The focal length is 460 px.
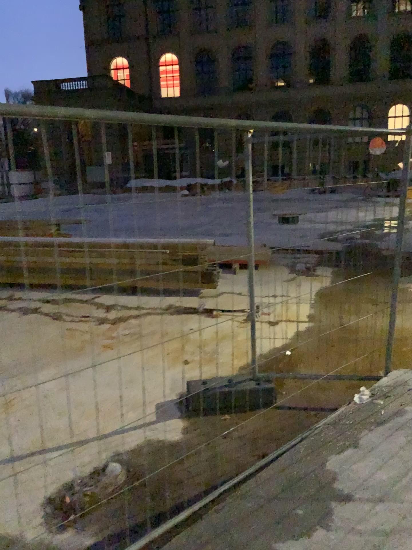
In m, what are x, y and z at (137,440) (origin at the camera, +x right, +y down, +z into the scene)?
(-0.45, 1.15, 3.06)

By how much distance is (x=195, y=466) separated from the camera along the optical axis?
2609mm

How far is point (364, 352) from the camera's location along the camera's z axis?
10.7 ft

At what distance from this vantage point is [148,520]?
230cm

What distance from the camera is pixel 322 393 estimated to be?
129 inches

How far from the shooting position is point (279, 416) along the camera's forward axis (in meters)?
3.06

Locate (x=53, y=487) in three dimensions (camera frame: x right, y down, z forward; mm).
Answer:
(-851, 1227, 2564)

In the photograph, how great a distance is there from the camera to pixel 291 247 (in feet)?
8.23

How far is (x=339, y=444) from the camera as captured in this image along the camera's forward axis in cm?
255

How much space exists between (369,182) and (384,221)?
0.92 ft

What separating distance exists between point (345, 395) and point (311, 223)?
1.42 m

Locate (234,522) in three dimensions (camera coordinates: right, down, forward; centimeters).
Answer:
(13, 114, 206)

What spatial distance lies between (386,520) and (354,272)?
147cm

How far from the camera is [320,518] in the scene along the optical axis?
204 cm

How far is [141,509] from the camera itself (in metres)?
2.38
